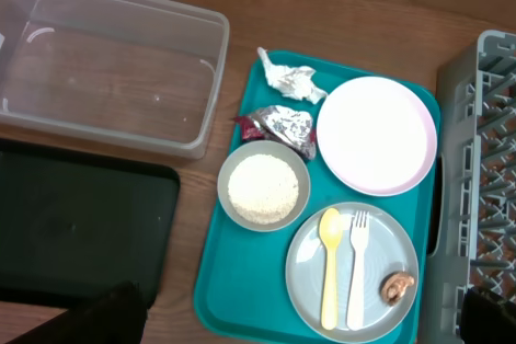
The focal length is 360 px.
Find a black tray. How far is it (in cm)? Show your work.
Position in the image: (64, 211)
Edge pixels: (50, 305), (68, 150)
Size in the image = √((68 - 50)² + (305 - 150)²) = 156 px
Actual size ≈ 19.9 cm
Distance = focal length · actual size / size in the image = 360 · 19.9 / 156 = 45.9 cm
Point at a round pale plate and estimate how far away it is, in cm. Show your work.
Position in the image: (389, 254)
Edge pixels: (352, 203), (352, 343)
Size in the image = 343 - 203 = 140 px
Actual size ≈ 18.7 cm
Distance = focal length · actual size / size in the image = 360 · 18.7 / 140 = 48.1 cm
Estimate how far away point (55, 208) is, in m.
0.463
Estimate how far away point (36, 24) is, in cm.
51.1
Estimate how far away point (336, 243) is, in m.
0.494
